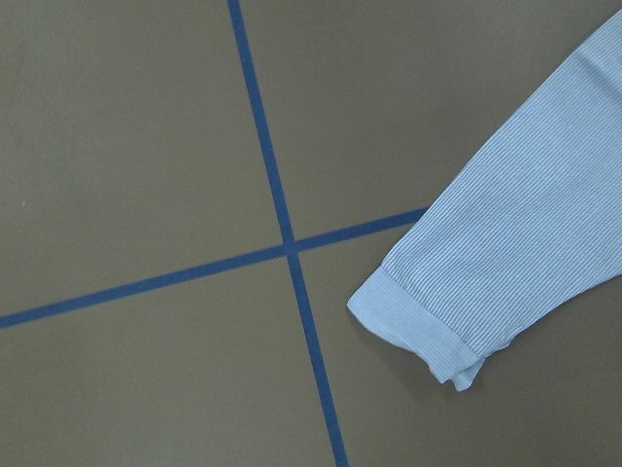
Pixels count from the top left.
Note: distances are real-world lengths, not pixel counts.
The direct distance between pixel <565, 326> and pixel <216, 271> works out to 29.3 cm.
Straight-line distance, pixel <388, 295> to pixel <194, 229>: 17.3 cm.
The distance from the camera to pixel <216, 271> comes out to 38.6 cm.
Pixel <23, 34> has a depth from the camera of 40.5 cm.
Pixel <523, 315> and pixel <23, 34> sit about 49.9 cm from each other.
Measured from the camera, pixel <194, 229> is 38.9 cm away.
